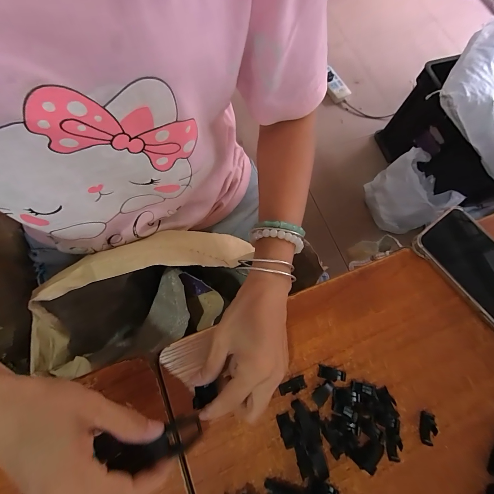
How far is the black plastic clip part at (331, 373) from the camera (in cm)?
26.1
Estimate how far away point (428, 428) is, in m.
0.246
